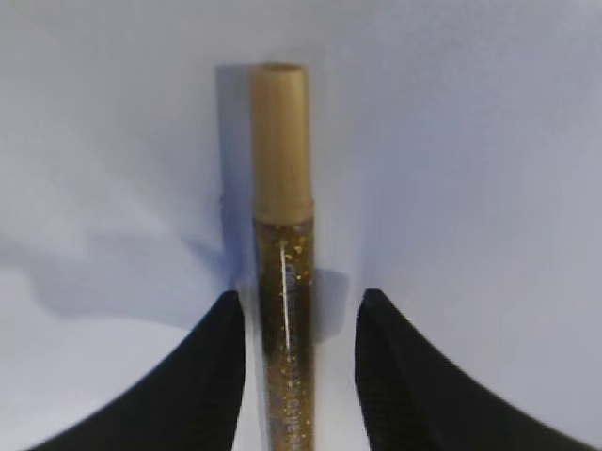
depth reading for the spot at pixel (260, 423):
144 mm.
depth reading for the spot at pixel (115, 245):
111 mm.
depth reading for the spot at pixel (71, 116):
97 mm.
